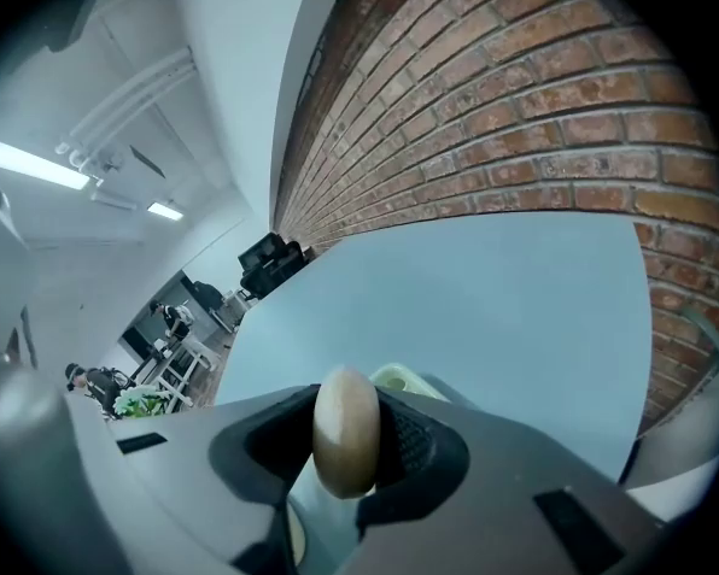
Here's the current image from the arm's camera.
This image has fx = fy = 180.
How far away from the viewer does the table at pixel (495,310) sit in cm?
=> around 20.0 centimetres
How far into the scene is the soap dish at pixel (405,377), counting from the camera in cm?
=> around 16.2 centimetres
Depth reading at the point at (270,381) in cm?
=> around 30.2 centimetres
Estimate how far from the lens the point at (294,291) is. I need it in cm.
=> around 74.2 centimetres
